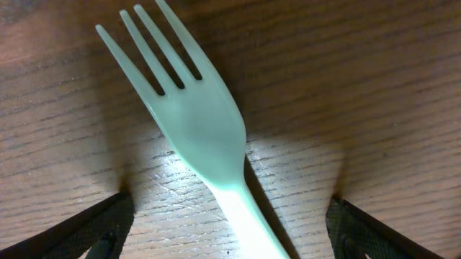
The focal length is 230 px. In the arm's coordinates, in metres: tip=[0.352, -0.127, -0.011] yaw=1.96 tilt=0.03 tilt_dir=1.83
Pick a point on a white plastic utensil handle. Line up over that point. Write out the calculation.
White plastic utensil handle: at (260, 243)
Where the gripper would land: (227, 214)
Gap right in the picture ≈ 0.015 m
Gap up in the picture ≈ -0.015 m
Picture right, in the arm's axes = (cos(yaw), sin(yaw)) = (cos(1.96), sin(1.96)) = (-0.379, 0.925)
Picture up, in the arm's axes = (-sin(yaw), cos(yaw)) = (-0.925, -0.379)
Move = gap right · picture right + gap up · picture up = 0.015 · (-0.379, 0.925) + (-0.015) · (-0.925, -0.379) = (0.008, 0.020) m
New position = tip + move = (0.352, -0.127) + (0.008, 0.020) = (0.360, -0.107) m
Length of the move = √(0.008² + 0.020²) = 0.022 m
Lined up to begin with (within 0.02 m)? 0.022 ≥ 0.02, so no
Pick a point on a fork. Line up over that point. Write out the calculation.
Fork: at (196, 114)
Where the gripper would land: (227, 214)
Gap right in the picture ≈ -0.010 m
Gap up in the picture ≈ 0.045 m
Picture right, in the arm's axes = (cos(yaw), sin(yaw)) = (cos(1.96), sin(1.96)) = (-0.379, 0.925)
Picture up, in the arm's axes = (-sin(yaw), cos(yaw)) = (-0.925, -0.379)
Move = gap right · picture right + gap up · picture up = -0.010 · (-0.379, 0.925) + 0.045 · (-0.925, -0.379) = (-0.038, -0.026) m
New position = tip + move = (0.352, -0.127) + (-0.038, -0.026) = (0.314, -0.153) m
Length of the move = √((-0.038)² + (-0.026)²) = 0.046 m
Lined up to begin with (within 0.02 m)? 0.046 ≥ 0.02, so no
